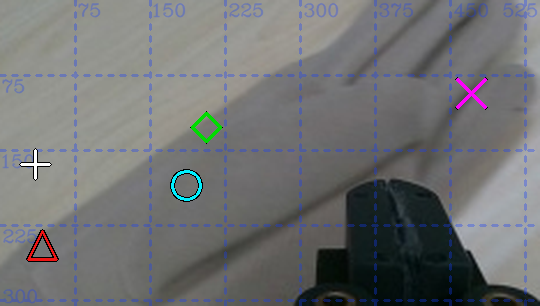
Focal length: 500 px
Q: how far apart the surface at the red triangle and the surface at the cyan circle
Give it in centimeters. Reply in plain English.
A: Just about 5.7 cm.
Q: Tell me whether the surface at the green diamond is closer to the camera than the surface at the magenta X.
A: No
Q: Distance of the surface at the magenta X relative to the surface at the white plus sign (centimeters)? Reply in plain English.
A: Best guess: 16.4 cm.
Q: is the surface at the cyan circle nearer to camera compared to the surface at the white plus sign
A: Yes
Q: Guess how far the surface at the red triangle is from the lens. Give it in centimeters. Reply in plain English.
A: 18.5 cm from the camera.
